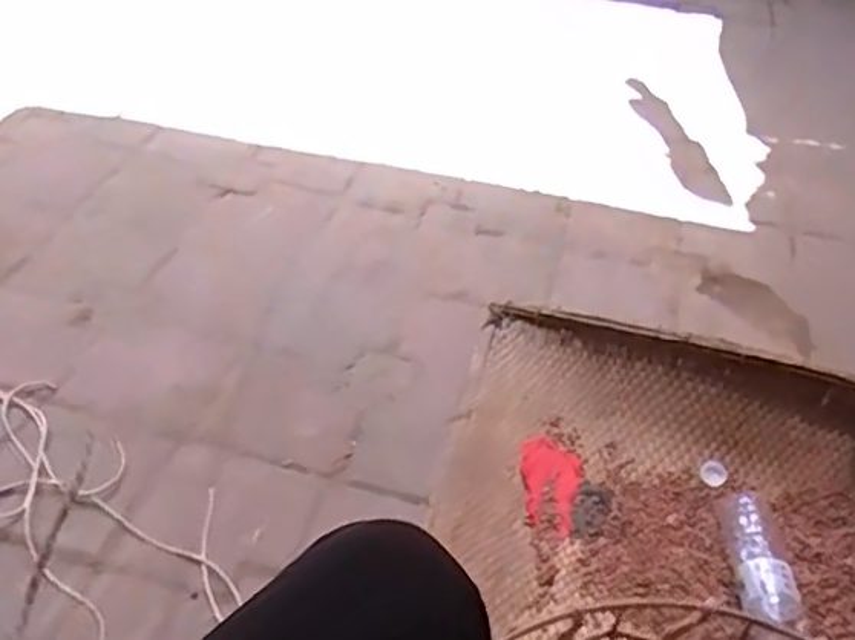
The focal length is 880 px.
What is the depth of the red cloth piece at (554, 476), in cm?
112.1
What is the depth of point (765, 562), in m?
0.995
